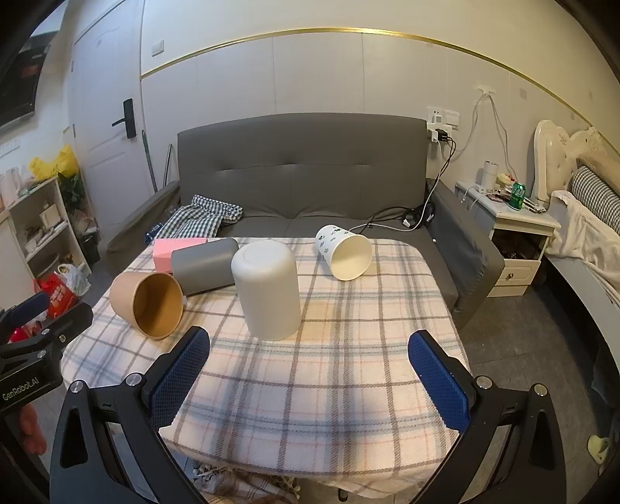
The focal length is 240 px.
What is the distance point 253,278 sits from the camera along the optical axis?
22.3 cm

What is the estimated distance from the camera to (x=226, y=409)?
0.193 meters

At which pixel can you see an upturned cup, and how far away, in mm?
[267, 289], 228 mm

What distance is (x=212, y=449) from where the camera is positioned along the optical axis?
0.154 meters

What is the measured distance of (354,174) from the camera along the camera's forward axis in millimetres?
917

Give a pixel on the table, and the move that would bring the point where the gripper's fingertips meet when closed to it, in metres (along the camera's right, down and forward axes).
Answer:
(349,388), offset (0.038, 0.092, 0.085)

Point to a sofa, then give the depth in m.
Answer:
(302,175), 0.945 m

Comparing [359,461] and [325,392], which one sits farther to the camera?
[325,392]

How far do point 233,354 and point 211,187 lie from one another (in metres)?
0.953

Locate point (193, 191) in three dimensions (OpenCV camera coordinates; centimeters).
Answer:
(-56.2, -33.5, 102.7)

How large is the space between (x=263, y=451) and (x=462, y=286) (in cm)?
68.3

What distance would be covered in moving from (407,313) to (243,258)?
8.59 inches

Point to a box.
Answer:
(167, 251)

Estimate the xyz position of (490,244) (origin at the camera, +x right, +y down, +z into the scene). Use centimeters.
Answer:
(53.1, -4.8, 55.7)

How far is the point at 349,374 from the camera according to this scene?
0.228 meters

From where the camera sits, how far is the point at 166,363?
0.072 m

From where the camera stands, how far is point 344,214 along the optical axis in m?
0.993

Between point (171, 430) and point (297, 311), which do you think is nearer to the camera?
point (171, 430)

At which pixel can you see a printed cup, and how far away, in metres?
(343, 252), 0.357 metres

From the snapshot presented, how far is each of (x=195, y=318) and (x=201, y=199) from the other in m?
0.865

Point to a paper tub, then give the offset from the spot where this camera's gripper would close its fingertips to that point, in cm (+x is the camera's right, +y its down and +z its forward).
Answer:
[145, 304], offset (-25.7, 3.3, 17.5)

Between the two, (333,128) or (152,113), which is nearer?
(333,128)

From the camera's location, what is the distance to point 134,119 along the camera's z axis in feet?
3.034
